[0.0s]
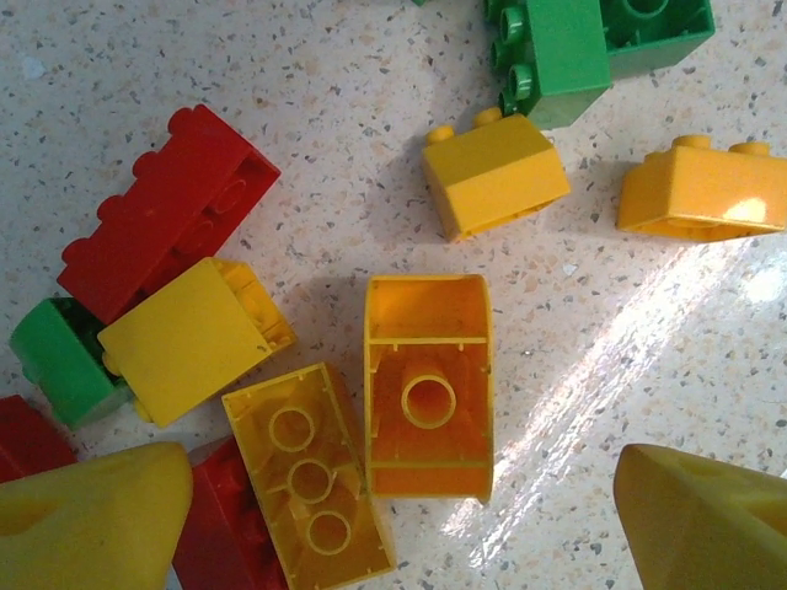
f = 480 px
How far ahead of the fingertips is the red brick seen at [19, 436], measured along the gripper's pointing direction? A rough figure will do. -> 4 cm
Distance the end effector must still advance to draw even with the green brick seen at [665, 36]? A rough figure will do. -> 9 cm
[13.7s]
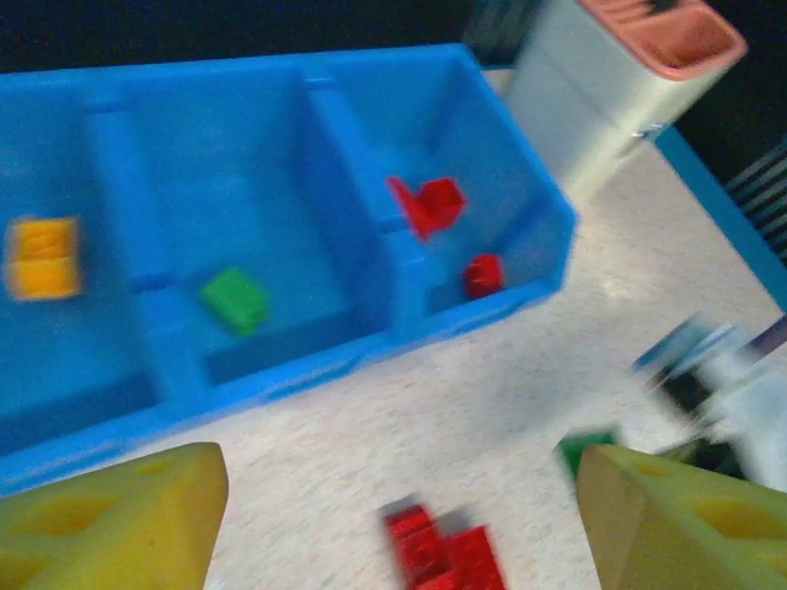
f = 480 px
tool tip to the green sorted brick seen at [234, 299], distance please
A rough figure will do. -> 29 cm
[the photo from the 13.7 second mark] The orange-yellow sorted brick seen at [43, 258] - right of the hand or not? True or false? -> false
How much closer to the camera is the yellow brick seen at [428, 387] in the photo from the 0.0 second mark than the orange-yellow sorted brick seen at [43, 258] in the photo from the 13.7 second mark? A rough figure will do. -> 19 cm
